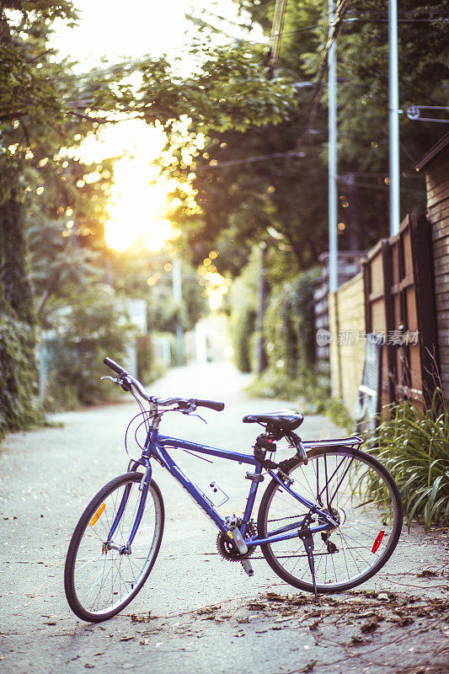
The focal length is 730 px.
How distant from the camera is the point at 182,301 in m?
56.3

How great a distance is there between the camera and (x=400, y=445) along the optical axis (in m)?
5.50

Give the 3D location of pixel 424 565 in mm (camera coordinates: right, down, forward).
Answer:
(1158, 1321, 4242)

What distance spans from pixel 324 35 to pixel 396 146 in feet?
10.5

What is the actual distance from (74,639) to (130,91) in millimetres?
5977

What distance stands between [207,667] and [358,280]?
24.4 feet

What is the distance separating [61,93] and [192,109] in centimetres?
153

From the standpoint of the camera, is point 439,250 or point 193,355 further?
point 193,355

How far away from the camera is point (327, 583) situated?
395cm

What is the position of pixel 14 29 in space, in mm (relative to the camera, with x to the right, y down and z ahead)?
(-2116, -3106, 7410)

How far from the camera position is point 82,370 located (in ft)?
59.2

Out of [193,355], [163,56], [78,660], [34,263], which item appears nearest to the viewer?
[78,660]

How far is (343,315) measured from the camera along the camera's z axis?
12.1 m

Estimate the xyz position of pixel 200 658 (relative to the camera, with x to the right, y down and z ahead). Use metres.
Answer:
(-0.10, 1.39, 3.18)

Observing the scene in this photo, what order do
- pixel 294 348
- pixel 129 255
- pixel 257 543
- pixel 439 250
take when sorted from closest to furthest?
pixel 257 543
pixel 439 250
pixel 294 348
pixel 129 255

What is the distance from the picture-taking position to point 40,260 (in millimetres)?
22172

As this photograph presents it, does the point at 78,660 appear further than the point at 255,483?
No

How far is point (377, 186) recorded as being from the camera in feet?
54.2

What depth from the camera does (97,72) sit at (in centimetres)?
859

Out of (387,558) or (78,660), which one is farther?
(387,558)

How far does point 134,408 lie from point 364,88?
877cm

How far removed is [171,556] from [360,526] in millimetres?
1260

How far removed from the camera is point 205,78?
8.05m
